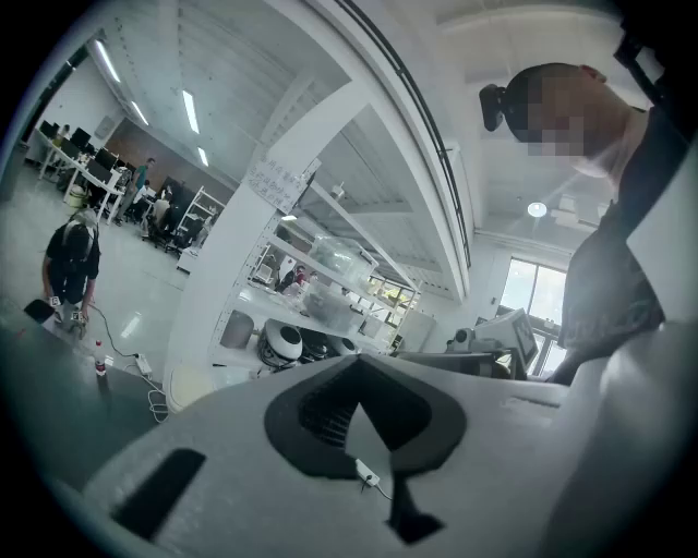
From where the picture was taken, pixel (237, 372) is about 1.2 meters away.
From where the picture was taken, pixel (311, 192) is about 1.1 meters away.
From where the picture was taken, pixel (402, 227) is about 2.8 meters away.
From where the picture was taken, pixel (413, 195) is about 1.7 meters away.
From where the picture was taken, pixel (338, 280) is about 1.3 meters away.
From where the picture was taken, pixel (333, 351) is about 1.6 meters away.
